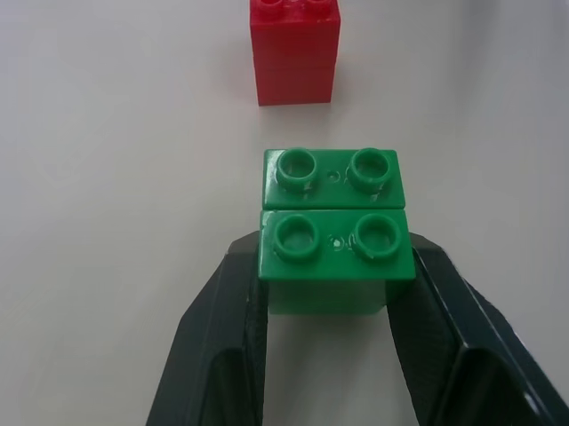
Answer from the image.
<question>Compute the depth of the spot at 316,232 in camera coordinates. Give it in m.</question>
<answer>0.073m.</answer>
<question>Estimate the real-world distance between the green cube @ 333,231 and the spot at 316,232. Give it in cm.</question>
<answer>0.5cm.</answer>
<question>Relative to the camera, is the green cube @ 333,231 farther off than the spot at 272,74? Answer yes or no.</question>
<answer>No.</answer>
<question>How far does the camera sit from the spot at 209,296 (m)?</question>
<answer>0.068m.</answer>
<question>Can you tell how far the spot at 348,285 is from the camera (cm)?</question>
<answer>7.6cm.</answer>
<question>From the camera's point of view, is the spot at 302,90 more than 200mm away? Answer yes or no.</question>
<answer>No.</answer>
